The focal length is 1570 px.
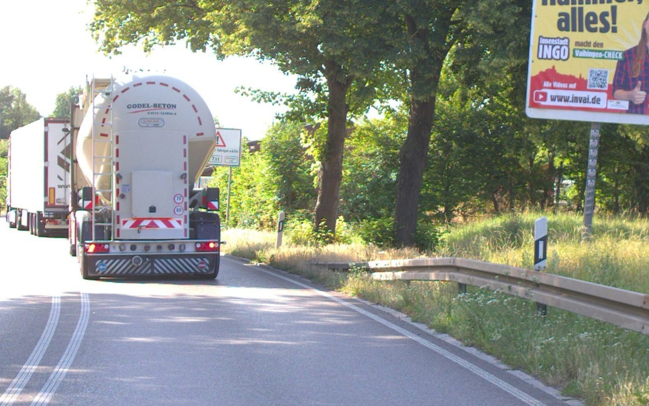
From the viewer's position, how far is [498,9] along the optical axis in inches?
1095

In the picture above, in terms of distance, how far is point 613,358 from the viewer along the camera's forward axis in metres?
12.9

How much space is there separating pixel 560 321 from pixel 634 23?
1271 cm

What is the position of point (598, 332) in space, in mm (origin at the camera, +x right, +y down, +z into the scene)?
(2571, 1206, 14815)

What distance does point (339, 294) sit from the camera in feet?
81.7

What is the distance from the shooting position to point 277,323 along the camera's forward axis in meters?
19.3

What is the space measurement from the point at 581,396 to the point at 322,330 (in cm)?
648

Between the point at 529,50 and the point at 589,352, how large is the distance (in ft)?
50.0

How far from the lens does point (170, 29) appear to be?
32.6m

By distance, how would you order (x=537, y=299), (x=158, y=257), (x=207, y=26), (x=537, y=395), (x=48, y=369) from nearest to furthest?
(x=537, y=395)
(x=48, y=369)
(x=537, y=299)
(x=158, y=257)
(x=207, y=26)

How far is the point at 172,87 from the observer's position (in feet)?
93.1

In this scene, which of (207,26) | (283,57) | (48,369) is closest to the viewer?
(48,369)

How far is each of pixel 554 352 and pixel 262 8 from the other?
18053mm

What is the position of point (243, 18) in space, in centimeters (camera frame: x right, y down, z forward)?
(-165, -371, 3183)

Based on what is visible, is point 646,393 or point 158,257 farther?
point 158,257

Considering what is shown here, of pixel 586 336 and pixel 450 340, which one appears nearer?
pixel 586 336

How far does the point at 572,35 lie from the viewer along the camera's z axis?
27.6 meters

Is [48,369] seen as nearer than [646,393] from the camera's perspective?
No

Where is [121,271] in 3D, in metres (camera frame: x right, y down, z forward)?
(-3.59, 1.21, 27.82)

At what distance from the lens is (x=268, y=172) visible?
5609cm

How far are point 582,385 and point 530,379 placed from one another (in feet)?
2.91

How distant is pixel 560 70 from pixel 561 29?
2.34ft

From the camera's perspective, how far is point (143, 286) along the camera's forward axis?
26.3 meters
